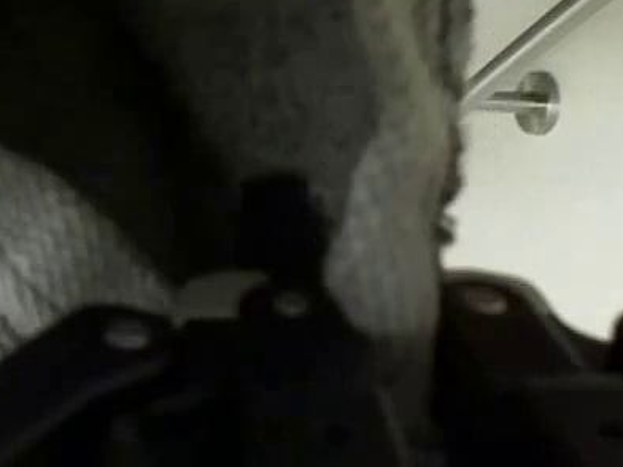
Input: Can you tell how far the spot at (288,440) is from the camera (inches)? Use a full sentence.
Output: The range from the camera to the spot at (288,440) is 3.9 in.
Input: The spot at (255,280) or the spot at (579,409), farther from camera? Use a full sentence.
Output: Of the two, the spot at (255,280) and the spot at (579,409), the farther is the spot at (255,280).
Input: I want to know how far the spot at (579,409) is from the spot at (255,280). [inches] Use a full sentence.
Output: The real-world distance between the spot at (579,409) and the spot at (255,280) is approximately 1.9 in.
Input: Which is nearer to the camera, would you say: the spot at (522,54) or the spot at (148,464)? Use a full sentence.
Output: Between the spot at (522,54) and the spot at (148,464), the one closer to the camera is the spot at (148,464).
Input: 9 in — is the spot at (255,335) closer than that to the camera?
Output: Yes
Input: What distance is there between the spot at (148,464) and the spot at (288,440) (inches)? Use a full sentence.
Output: distance from the spot at (148,464) to the spot at (288,440) is roughly 1.1 in
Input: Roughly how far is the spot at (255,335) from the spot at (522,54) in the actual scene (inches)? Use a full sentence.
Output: As the crow flies, the spot at (255,335) to the spot at (522,54) is 26.8 in.
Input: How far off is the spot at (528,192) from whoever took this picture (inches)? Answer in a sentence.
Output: The distance from the camera to the spot at (528,192) comes out to 31.2 in.
